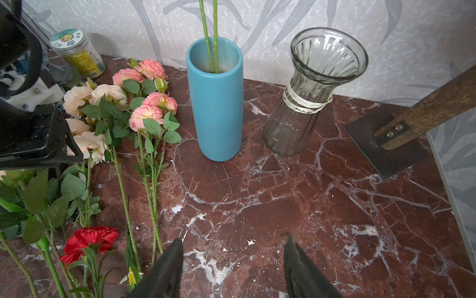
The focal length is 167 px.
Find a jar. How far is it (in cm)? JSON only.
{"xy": [77, 52], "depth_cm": 42.6}
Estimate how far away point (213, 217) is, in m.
0.334
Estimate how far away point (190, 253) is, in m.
0.307
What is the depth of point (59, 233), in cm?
31.9
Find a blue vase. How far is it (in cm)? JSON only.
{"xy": [216, 103], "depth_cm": 22.7}
